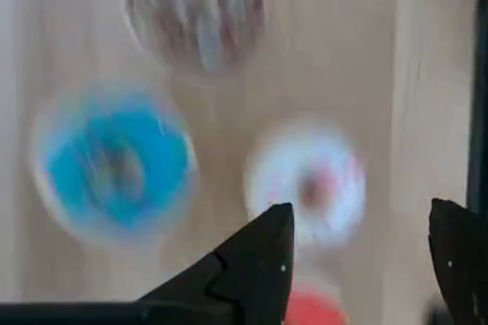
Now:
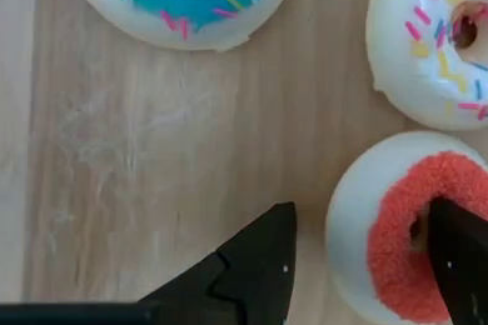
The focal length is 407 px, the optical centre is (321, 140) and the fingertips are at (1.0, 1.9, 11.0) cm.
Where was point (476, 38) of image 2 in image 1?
[315, 200]
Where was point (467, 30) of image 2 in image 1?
[309, 196]
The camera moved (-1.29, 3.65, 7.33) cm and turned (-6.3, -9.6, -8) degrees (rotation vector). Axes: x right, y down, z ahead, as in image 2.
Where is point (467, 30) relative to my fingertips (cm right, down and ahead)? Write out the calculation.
In image 1: (309, 196)
Lens distortion: small
With the camera's turn undone = (309, 196) rotated by (6.3, 9.6, 8) degrees = (373, 154)
Disparity in y = 154 − 30 = 124 px
Pixels from centre = 154 − 140 = 14 px
Depth = (focal length × move down − pixels from centre × move ahead) / disparity = (407 × 3.65 − 14 × 7.33) / 124 = (1485.55 − 102.62) / 124 = 1382.93 / 124 = 11.2 cm
Right of the camera = (x − centre x) × depth / focal length = (467 − 321) × 11.2 / 407 = 4.0 cm
Down from the camera = (y − centre y) × depth / focal length = (30 − 140) × 11.2 / 407 = -3.0 cm
From the fingertips = (right, down, depth) − fingertips = (4.0, -3.0, 11.2) − (1.0, 1.9, 11.0) = (3.0, -4.9, 0.2) cm
Between the fingers? no
